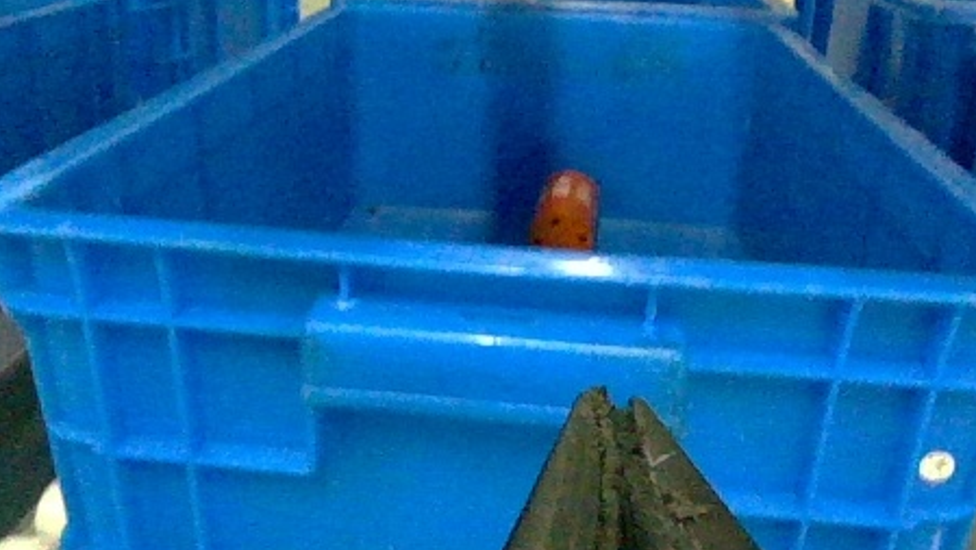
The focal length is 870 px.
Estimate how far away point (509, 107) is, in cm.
66.1
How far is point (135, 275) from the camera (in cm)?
25.5
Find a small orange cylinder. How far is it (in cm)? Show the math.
Location: (566, 211)
Edges: (534, 208), (597, 212)
Size in pixels = sqrt((597 - 534)^2 + (212 - 208)^2) = 63 px
Actual size ≈ 4.5 cm
Distance from the camera = focal length * actual size / size in pixels = 870 * 4.5 / 63 = 62.1 cm
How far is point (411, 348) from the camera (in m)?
0.238
